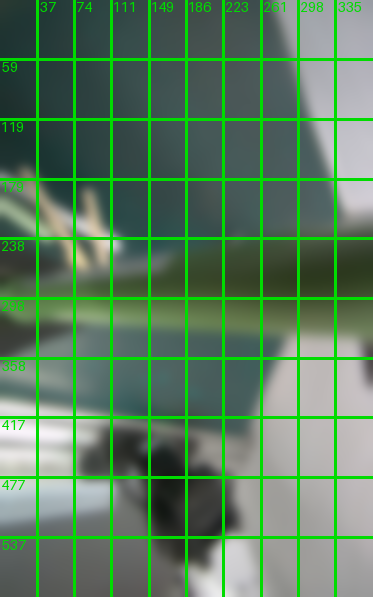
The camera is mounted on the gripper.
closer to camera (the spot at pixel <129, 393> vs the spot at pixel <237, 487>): spot at pixel <129, 393>
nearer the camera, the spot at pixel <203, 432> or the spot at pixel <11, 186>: spot at pixel <11, 186>
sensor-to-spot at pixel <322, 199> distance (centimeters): 57
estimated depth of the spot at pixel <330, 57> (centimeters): 40
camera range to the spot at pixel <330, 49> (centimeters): 39
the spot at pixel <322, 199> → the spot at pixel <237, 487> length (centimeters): 78
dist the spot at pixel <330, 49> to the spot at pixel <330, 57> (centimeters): 1
